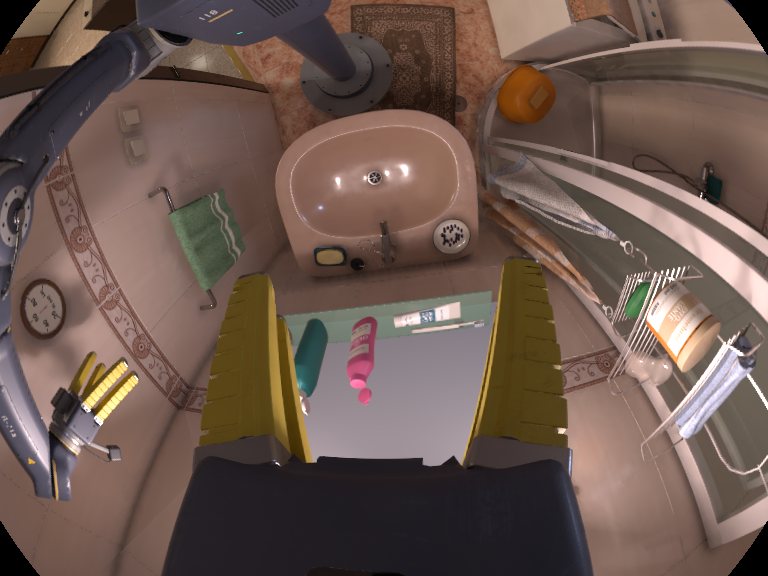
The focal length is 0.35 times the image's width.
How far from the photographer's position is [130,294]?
0.472 metres

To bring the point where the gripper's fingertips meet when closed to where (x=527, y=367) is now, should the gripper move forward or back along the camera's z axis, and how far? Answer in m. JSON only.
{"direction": "back", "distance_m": 0.078}

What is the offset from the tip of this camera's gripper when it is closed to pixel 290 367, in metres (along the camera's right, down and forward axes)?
(-0.046, 0.033, -0.027)

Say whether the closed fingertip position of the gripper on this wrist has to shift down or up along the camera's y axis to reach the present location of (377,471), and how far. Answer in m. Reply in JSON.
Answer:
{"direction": "down", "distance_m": 0.035}

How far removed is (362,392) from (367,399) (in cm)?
2.4

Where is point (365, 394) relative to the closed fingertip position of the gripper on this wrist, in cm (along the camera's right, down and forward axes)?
(-3.8, 20.7, 36.1)

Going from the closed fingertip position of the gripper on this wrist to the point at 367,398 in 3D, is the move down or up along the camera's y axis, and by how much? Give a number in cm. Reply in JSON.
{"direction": "down", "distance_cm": 21.1}

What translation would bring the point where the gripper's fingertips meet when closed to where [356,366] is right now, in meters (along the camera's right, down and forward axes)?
(-0.057, 0.155, 0.385)

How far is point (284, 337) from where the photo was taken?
13.7 cm

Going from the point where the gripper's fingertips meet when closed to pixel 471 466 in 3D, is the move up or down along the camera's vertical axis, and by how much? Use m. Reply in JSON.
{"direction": "down", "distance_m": 0.034}

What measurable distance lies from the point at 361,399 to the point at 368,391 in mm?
23

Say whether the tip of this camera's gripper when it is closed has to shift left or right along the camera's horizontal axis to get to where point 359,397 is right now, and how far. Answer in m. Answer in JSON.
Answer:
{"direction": "left", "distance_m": 0.051}

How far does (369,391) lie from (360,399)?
1.04 inches

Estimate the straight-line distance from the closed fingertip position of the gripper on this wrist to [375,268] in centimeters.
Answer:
86.6

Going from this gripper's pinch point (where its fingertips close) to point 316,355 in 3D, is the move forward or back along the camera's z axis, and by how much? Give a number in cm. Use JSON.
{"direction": "forward", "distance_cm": 43.7}

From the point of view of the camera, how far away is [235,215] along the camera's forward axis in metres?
0.991

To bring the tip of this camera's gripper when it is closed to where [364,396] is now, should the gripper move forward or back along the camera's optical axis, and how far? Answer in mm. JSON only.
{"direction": "forward", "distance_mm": 359}

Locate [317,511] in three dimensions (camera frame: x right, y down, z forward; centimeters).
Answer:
(-1.3, 4.3, 3.8)

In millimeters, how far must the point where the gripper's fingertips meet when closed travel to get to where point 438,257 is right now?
860

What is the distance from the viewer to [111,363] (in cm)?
38.1
